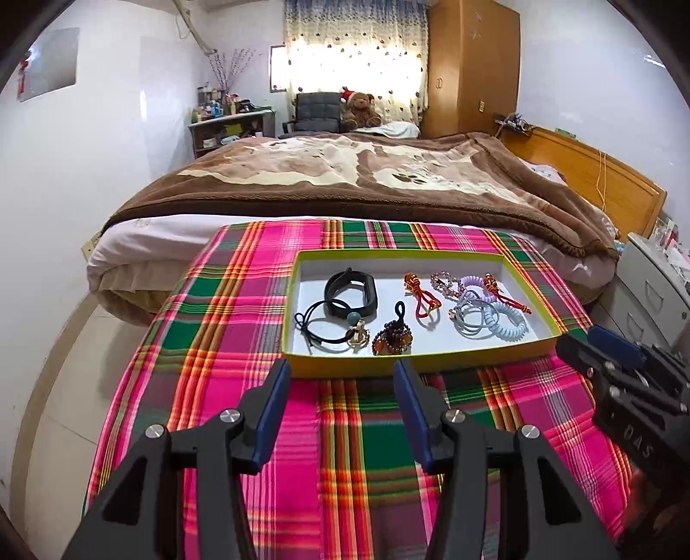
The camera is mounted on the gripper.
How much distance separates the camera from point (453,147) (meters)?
Roughly 1.463 m from the viewpoint.
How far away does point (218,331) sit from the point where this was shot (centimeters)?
24.8 cm from the camera.
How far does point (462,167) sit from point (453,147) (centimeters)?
46.1 cm or so.
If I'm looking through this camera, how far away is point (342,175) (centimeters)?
About 84.4 cm from the camera.
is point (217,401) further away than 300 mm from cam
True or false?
False.
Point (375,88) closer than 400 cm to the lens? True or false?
True.
